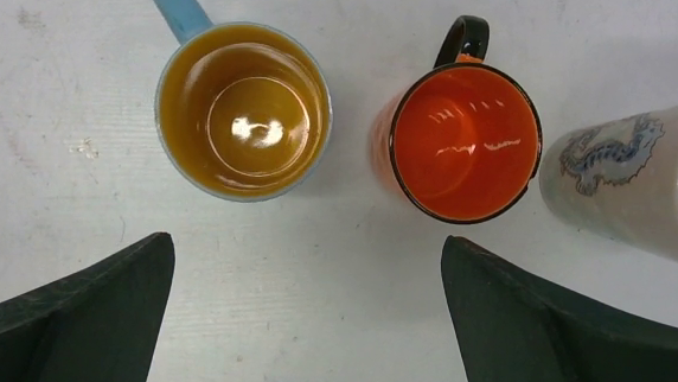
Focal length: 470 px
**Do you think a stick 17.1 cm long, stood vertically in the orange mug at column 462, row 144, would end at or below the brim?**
No.

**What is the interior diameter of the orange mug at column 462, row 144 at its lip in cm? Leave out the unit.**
8.2

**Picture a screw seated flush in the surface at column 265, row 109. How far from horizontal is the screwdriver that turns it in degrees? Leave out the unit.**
75

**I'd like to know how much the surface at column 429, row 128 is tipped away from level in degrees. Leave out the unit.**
6

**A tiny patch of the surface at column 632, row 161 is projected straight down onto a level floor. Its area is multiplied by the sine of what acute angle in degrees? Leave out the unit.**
3

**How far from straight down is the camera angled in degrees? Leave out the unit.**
7

